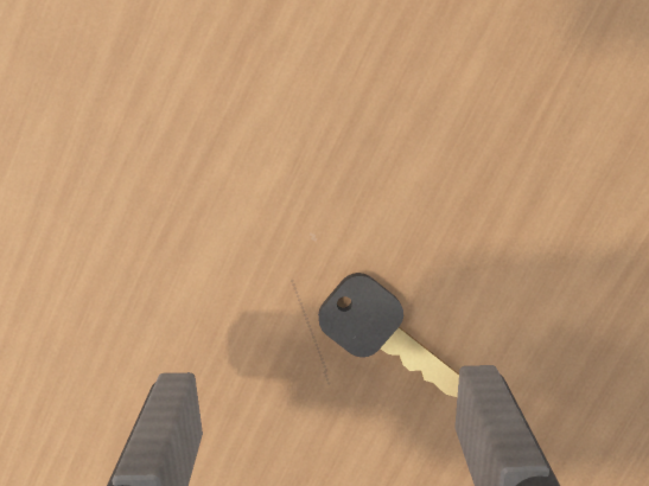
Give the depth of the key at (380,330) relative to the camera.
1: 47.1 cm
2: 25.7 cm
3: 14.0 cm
3
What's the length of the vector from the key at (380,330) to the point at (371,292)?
1.0 cm
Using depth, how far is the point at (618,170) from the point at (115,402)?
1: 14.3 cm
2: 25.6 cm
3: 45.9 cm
1
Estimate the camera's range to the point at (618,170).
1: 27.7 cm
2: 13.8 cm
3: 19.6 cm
2
